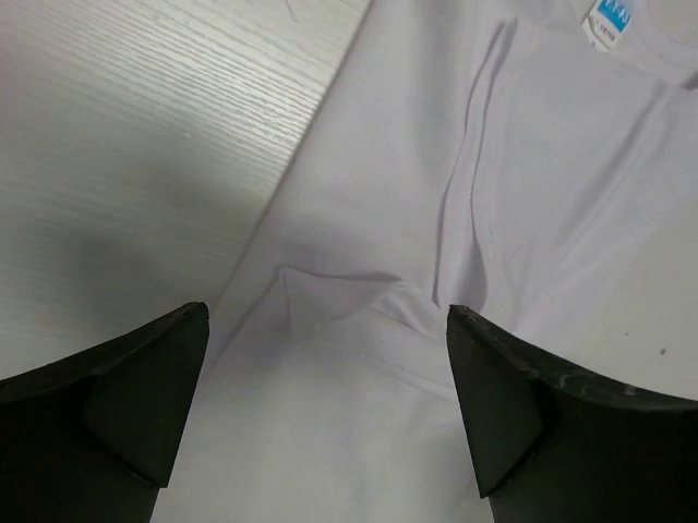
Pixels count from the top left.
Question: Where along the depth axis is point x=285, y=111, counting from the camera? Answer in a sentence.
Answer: The z-distance from the camera to point x=285, y=111 is 19.3 cm.

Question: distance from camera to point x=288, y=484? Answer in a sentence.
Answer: From the lens, point x=288, y=484 is about 26.2 cm away.

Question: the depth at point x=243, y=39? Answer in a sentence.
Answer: Point x=243, y=39 is at a depth of 17.9 cm.

